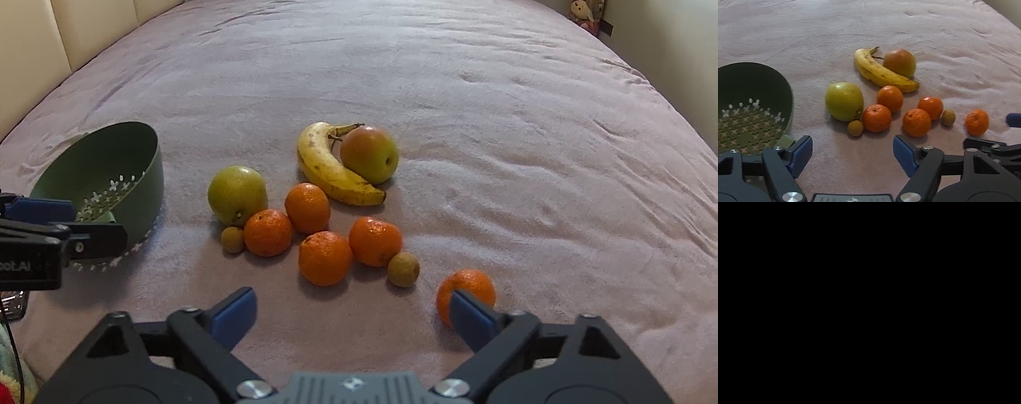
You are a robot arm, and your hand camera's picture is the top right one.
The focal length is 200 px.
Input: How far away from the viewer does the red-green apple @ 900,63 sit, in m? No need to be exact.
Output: Roughly 0.37 m.
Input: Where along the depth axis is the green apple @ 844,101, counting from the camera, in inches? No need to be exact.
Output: It's about 12 in away.
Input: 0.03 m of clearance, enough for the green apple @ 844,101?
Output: No.
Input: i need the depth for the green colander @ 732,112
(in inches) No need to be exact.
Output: 12 in from the camera.
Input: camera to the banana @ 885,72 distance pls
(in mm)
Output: Approximately 364 mm.
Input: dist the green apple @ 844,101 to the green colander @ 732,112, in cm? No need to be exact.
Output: roughly 21 cm
